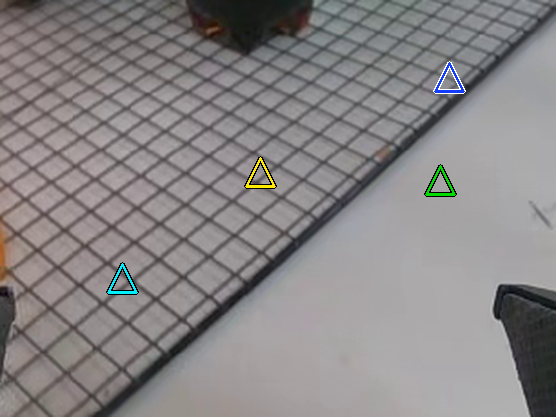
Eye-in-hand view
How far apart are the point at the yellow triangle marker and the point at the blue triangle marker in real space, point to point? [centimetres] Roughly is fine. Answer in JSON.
{"answer_cm": 10}
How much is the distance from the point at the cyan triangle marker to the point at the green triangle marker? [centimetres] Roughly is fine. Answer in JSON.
{"answer_cm": 12}
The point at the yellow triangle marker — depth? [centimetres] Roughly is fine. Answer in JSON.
{"answer_cm": 27}
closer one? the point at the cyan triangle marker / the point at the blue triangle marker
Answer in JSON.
{"answer": "point at the cyan triangle marker"}
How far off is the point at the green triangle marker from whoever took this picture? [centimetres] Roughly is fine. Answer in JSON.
{"answer_cm": 27}
